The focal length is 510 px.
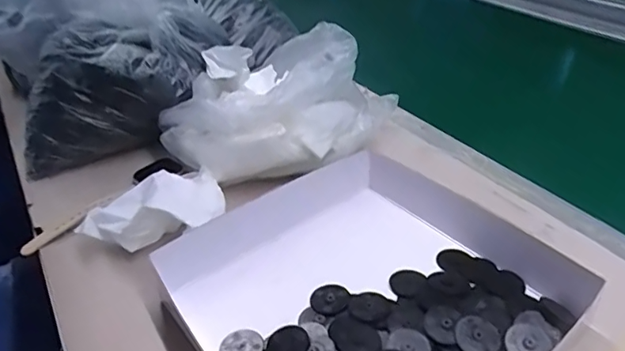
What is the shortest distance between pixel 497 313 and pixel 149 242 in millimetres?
252

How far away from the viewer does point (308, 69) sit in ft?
1.449

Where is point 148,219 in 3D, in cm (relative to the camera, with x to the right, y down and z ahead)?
(-12.0, 3.2, 37.0)

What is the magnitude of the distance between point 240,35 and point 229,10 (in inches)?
2.36

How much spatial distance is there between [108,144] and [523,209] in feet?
1.322

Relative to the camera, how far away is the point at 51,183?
1.700 feet

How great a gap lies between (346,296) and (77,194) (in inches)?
14.01

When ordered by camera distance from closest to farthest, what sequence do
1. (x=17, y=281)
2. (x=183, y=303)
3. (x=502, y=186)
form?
1. (x=183, y=303)
2. (x=502, y=186)
3. (x=17, y=281)

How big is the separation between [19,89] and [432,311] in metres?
0.539

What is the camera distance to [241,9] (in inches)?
26.68

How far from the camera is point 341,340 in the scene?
31.2 cm

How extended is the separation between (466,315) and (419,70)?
1.079 metres

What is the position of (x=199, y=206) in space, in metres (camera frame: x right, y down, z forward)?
(-0.082, 0.023, 0.371)

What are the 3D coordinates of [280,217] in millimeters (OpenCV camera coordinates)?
(-25, 33, 398)

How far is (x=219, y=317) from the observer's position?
38.6 cm

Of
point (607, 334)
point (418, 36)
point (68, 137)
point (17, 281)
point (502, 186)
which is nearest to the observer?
point (607, 334)

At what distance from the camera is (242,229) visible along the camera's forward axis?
377 millimetres

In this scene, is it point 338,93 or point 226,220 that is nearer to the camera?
point 226,220

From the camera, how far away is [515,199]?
43.2 centimetres

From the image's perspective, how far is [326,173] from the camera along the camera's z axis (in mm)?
413

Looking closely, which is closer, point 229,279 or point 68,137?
point 229,279

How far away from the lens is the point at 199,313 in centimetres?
37.4

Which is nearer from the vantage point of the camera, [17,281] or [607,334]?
[607,334]
